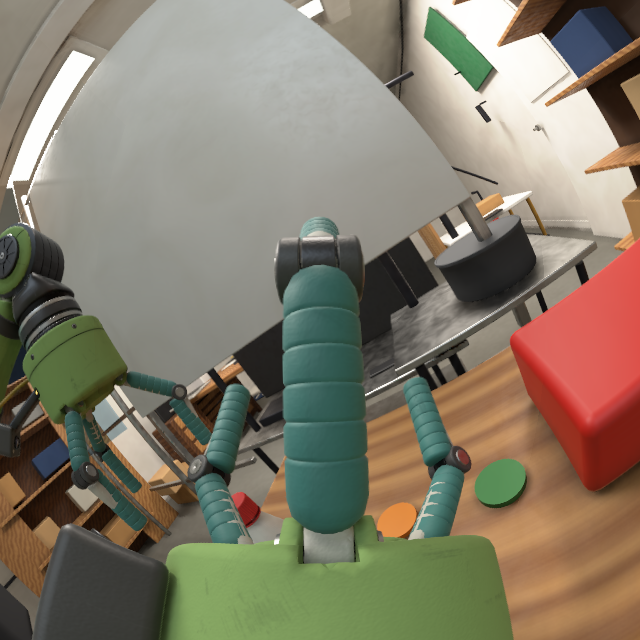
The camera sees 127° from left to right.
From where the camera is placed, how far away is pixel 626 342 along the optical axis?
0.118 metres

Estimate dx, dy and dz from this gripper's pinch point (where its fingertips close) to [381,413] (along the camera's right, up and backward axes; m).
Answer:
(0.331, -0.492, -1.347)

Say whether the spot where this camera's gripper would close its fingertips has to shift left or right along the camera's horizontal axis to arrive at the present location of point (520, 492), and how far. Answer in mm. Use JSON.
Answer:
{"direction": "right", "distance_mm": 167}

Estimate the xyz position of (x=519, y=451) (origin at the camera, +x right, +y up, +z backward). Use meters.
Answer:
(0.193, -0.127, -0.211)

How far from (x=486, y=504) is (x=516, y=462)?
1.88 inches

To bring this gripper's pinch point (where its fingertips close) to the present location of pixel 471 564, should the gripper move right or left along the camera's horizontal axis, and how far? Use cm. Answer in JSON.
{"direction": "right", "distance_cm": 2.3}

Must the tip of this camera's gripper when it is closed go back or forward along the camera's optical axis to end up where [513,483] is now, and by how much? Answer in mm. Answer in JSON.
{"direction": "forward", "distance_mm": 48}

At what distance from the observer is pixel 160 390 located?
0.208 m

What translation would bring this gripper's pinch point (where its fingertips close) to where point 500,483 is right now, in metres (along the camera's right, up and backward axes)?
(0.157, -0.130, -0.058)

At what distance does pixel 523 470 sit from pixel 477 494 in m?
0.047

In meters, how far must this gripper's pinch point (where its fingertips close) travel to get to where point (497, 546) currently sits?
0.212

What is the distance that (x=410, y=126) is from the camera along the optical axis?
55.4 centimetres

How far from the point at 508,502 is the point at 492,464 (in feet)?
0.157

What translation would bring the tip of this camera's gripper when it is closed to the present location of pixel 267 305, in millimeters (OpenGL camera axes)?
(-144, 54, -637)

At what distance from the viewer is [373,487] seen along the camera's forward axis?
30.3 centimetres

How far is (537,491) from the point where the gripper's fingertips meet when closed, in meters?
0.223

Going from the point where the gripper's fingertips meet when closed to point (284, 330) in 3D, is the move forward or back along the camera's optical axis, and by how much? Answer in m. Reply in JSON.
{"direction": "back", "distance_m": 0.083}

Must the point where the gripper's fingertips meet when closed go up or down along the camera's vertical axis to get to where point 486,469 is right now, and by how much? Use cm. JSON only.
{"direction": "down", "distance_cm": 12.7}

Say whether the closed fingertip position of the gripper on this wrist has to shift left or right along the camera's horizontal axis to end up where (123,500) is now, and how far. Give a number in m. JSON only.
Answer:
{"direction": "left", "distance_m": 0.127}

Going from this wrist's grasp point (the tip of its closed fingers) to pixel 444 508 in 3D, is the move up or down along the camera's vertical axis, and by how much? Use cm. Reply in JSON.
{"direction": "down", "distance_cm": 5.2}
